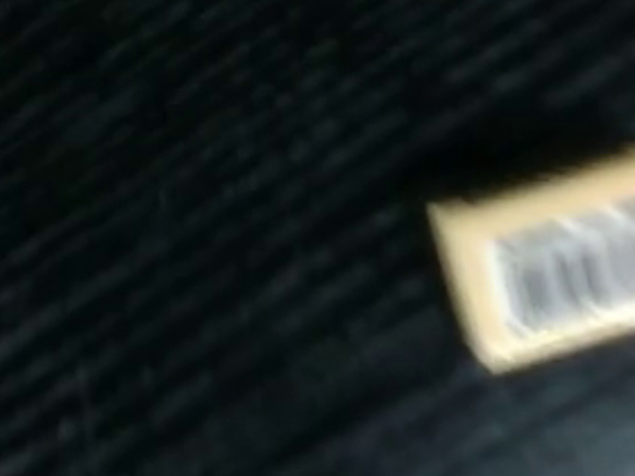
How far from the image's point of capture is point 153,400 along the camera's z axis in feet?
0.585

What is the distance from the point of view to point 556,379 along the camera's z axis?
0.604 feet

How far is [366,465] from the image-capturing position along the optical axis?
183mm

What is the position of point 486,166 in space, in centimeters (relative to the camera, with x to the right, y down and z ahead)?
(2.2, -0.9, 17.8)

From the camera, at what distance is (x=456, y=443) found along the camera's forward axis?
18.4cm

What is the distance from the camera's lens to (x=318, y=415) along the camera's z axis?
0.181 meters

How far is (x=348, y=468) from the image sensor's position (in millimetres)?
183

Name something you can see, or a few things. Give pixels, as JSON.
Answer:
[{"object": "eraser", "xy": [574, 257]}]

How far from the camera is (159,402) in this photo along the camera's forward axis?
178 millimetres

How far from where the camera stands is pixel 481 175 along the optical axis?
17.8 centimetres
